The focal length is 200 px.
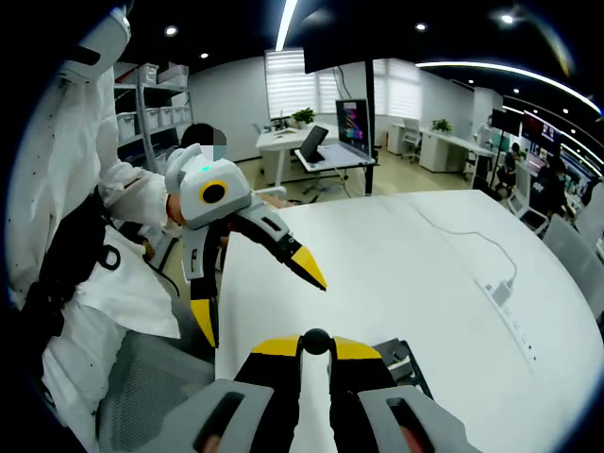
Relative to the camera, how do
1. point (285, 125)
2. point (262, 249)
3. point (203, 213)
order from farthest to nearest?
point (285, 125)
point (262, 249)
point (203, 213)

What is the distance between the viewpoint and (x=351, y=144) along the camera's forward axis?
0.800m

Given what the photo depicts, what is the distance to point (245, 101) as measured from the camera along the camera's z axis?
3266 millimetres

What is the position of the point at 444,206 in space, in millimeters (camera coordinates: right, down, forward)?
(502, -129, 630)

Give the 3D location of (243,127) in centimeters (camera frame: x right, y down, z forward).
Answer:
(-144.1, -238.5, 359.0)

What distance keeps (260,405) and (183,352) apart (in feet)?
0.935

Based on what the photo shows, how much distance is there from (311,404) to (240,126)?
4.524 m

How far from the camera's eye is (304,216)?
23.58 inches

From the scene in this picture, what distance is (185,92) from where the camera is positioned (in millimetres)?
1819

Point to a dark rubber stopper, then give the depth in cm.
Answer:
[316,341], 11.1 cm

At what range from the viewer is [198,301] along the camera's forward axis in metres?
0.160

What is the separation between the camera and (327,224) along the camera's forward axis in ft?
1.849

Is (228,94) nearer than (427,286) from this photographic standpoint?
No

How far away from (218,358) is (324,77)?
4763 millimetres

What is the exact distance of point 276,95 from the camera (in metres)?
3.343

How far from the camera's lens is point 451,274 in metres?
0.380

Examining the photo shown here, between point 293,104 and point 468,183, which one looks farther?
point 293,104

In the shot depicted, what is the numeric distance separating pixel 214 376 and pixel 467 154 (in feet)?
15.502
